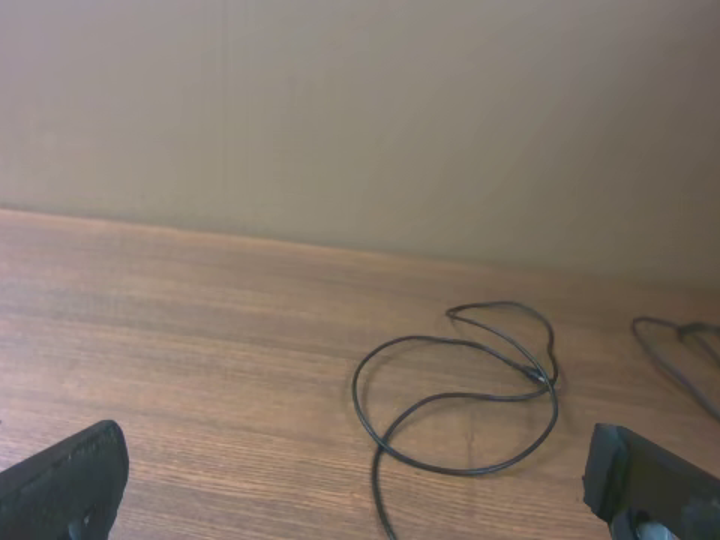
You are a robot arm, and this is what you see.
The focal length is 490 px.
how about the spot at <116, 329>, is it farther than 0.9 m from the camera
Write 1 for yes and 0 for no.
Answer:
0
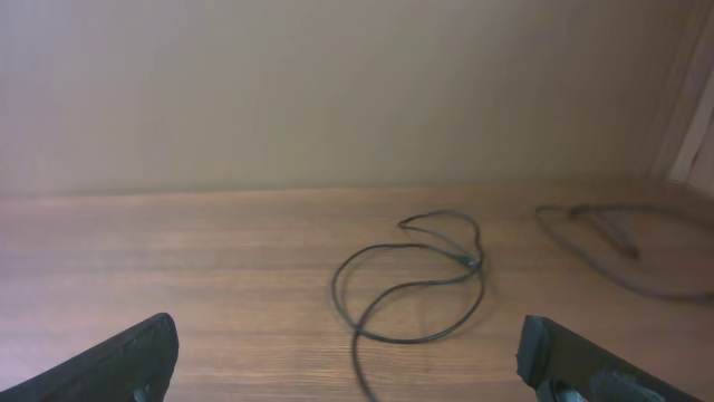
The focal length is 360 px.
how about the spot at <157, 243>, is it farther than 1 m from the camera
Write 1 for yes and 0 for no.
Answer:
0
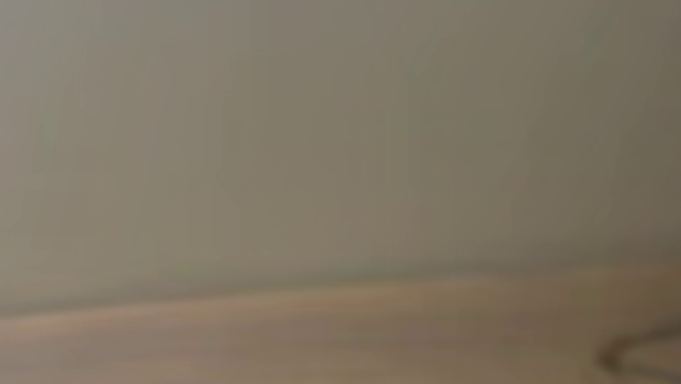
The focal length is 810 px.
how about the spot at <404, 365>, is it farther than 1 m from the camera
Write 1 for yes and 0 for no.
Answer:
0
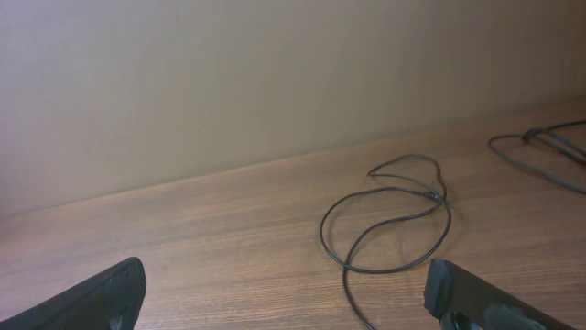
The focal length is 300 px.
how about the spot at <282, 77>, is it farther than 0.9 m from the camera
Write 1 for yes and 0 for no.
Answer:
0
